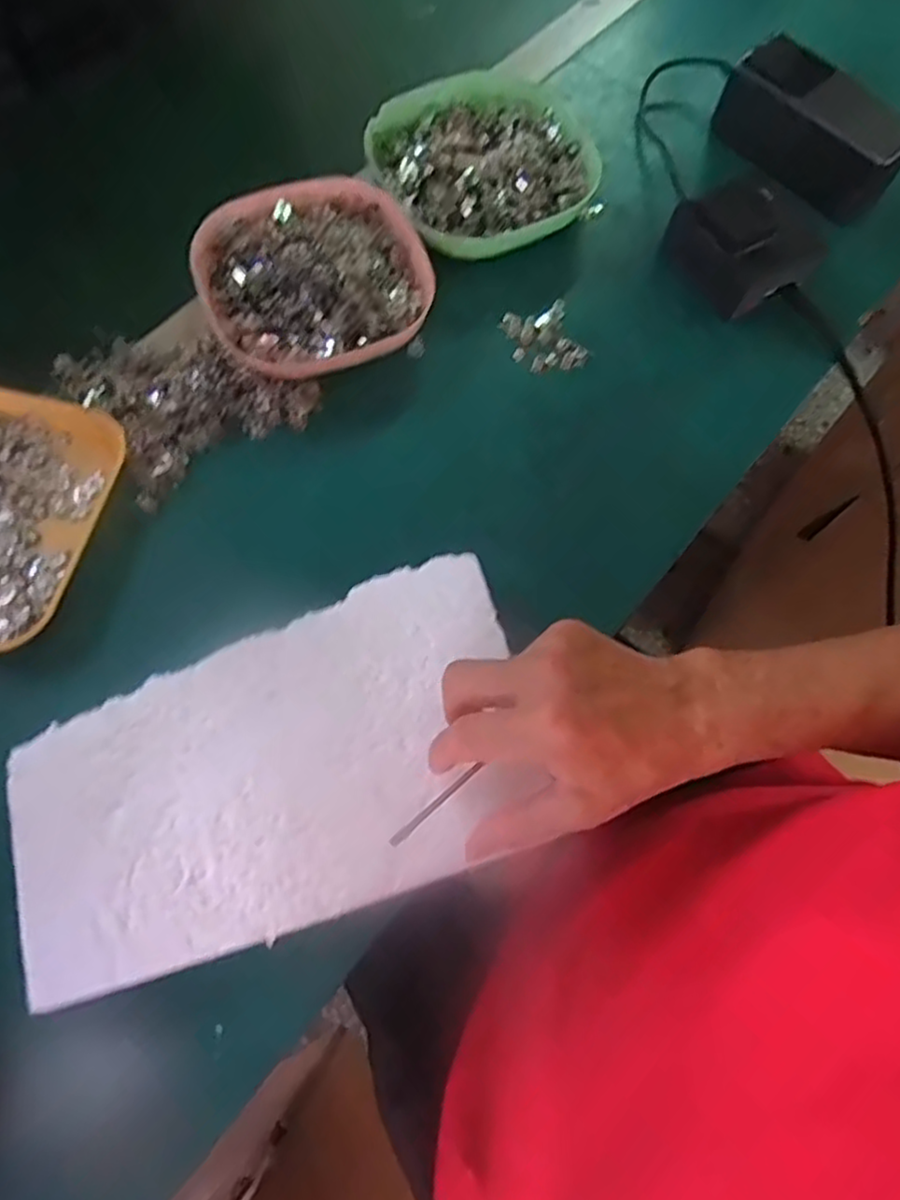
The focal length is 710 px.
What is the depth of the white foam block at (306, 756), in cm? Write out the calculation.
Edge pixels: (10, 844), (507, 654)
Actual size ≈ 25.7 cm
Apparent size = √((507 - 10)² + (844 - 654)²) = 532 px
Distance from the camera = focal length × actual size / apparent size = 710 × 25.7 / 532 = 34.3 cm
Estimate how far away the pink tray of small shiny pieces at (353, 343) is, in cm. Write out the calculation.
Edge pixels: (191, 275), (434, 275)
Actual size ≈ 15.1 cm
Apparent size = 434 - 191 = 243 px
Distance from the camera = focal length × actual size / apparent size = 710 × 15.1 / 243 = 44.1 cm
